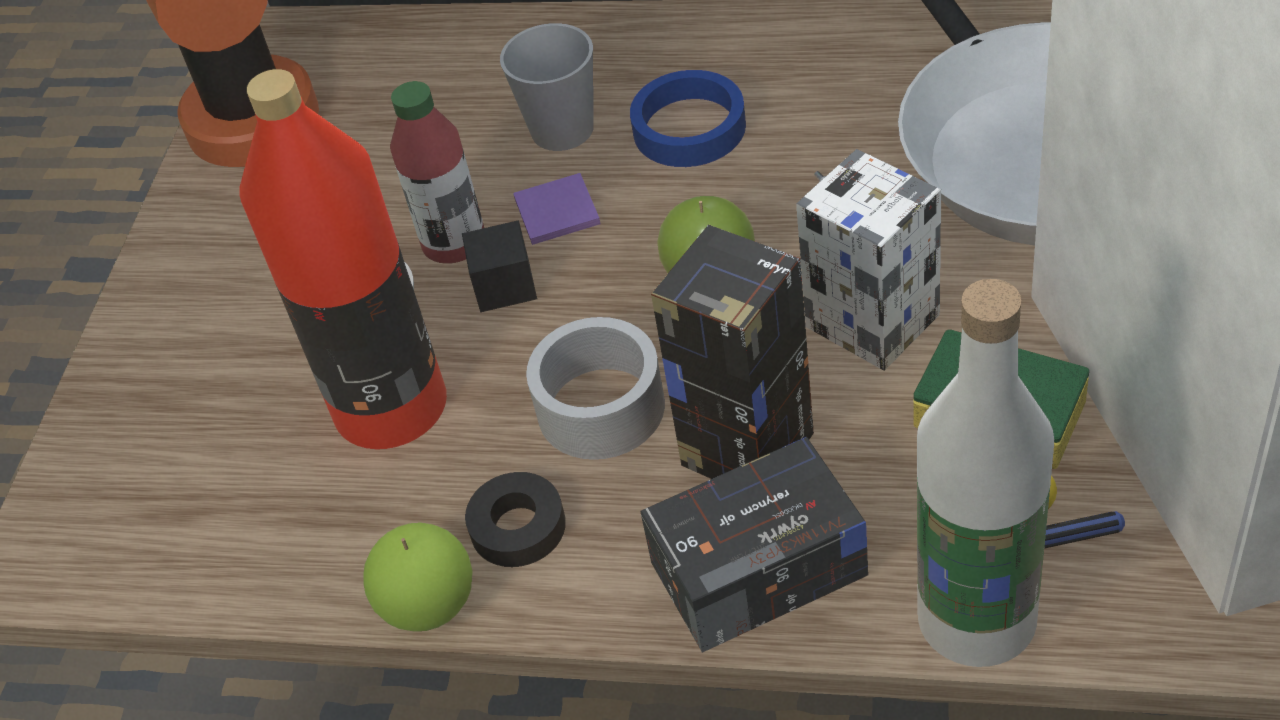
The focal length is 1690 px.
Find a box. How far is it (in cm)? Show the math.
Pixel: (734, 351)
Endpoints: (662, 355), (806, 344)
Span in the image = √((806 − 662)² + (355 − 344)²) = 144 px
Physical span ≈ 9.8 cm
Distance = focal length × physical span / span in the image = 1690 × 9.8 / 144 = 115.0 cm
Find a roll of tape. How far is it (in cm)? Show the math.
Pixel: (585, 356)
Endpoints: (582, 319), (609, 457)
Span in the image = √((609 − 582)² + (457 − 319)²) = 141 px
Physical span ≈ 10.6 cm
Distance = focal length × physical span / span in the image = 1690 × 10.6 / 141 = 127.0 cm
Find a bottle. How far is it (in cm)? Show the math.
Pixel: (339, 270)
Endpoints: (273, 278), (395, 237)
Span in the image = √((395 − 273)² + (278 − 237)²) = 129 px
Physical span ≈ 8.5 cm
Distance = focal length × physical span / span in the image = 1690 × 8.5 / 129 = 111.4 cm
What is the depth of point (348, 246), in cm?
109.7
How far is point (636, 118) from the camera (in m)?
1.42
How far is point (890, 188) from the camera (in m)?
1.17
